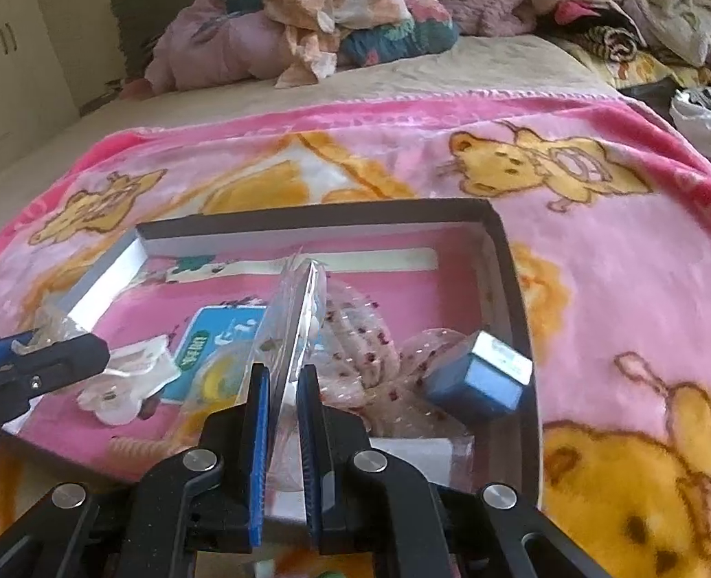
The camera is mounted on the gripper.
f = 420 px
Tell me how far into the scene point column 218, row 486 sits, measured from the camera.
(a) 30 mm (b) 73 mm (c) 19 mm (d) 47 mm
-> (b) 73 mm
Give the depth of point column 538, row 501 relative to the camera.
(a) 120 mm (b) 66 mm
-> (a) 120 mm
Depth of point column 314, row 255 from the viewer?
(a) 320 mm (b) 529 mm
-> (a) 320 mm
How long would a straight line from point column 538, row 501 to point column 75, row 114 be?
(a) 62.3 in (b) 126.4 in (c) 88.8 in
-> (b) 126.4 in
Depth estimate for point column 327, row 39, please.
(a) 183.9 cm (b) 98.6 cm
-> (b) 98.6 cm
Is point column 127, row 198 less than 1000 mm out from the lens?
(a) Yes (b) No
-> (a) Yes
